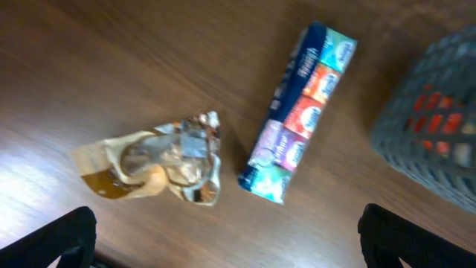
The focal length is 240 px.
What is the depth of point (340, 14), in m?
0.40
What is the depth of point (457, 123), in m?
0.24
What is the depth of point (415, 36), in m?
0.41
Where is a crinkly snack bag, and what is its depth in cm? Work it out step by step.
Position in the image: (323, 51)
Edge pixels: (256, 193), (332, 30)
Size in the image = √((332 - 256)² + (193 - 30)²) = 180 px
Actual size ≈ 26.0 cm
Distance = focal length · actual size / size in the image = 240 · 26.0 / 180 = 34.7 cm
